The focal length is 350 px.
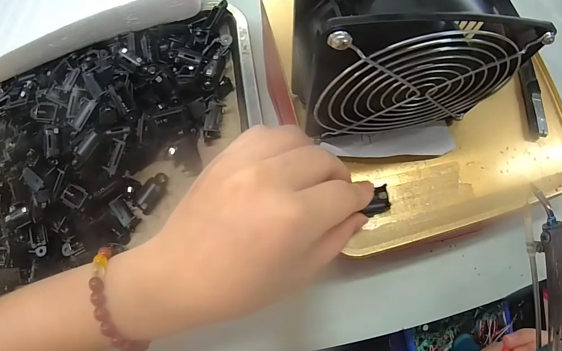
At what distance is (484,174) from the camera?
21.7cm

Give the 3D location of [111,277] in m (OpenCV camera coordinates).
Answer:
(-0.088, 0.050, 0.156)

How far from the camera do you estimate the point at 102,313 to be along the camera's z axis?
0.15 m

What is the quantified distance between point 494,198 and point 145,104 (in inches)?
11.17

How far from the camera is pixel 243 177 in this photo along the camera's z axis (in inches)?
5.42

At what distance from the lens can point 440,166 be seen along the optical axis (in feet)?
0.72

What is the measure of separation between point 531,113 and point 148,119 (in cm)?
31.5

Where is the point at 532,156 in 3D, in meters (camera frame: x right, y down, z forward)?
(0.197, -0.021, 0.218)

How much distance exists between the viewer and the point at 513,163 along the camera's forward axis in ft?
0.71

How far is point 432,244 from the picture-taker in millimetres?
265

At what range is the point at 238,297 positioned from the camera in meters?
0.14

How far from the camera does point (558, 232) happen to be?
138mm

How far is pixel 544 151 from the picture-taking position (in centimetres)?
22.0

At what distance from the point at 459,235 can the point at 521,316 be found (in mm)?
1008

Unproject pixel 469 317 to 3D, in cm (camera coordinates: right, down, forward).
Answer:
(39.2, 28.8, 59.0)
